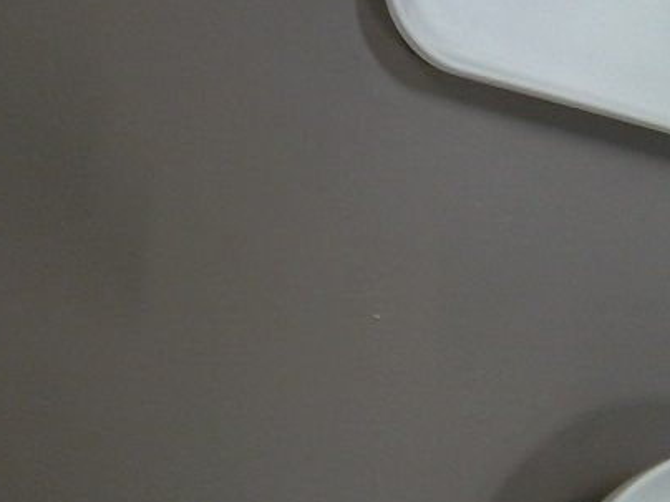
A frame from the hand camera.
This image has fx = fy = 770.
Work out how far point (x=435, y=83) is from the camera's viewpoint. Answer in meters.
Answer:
0.307 meters.
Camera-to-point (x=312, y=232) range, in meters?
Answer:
0.285 meters.
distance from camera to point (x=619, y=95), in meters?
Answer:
0.334 meters.
